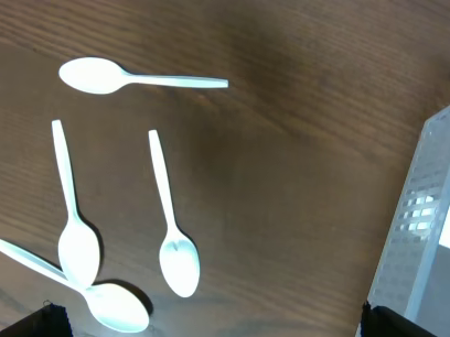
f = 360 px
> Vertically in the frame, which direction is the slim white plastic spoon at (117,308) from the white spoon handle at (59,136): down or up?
Down
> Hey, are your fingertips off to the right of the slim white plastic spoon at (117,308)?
Yes
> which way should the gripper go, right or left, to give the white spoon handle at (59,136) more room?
Right
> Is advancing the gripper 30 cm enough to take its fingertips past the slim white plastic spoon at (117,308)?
Yes
